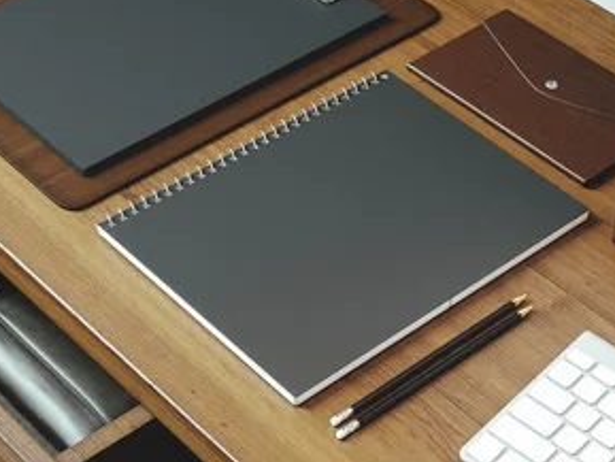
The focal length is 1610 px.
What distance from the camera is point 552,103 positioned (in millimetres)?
1103

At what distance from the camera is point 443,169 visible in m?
1.05

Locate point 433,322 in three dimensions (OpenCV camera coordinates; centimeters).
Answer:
(7, 5, 96)

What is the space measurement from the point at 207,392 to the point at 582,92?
37 cm

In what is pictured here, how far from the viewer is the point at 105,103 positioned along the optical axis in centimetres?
108

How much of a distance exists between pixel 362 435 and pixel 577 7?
44cm

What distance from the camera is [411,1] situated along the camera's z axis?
3.89 ft

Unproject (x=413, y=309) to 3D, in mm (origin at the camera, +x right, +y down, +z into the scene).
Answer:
(62, 46, 951)

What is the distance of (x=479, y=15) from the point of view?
1.18m

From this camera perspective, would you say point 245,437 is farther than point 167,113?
No

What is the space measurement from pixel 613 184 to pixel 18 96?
40cm

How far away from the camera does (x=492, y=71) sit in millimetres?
1125

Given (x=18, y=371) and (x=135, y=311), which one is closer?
(x=135, y=311)

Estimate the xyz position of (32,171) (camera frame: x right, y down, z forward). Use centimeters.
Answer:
(-18, -4, 104)

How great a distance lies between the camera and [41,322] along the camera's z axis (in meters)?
1.19

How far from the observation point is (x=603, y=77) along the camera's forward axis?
44.4 inches

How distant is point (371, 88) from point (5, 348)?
1.08ft

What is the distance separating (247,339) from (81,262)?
124 millimetres

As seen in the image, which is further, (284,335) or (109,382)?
(109,382)

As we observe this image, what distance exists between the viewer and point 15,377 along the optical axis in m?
1.17

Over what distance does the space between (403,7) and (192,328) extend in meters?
0.35
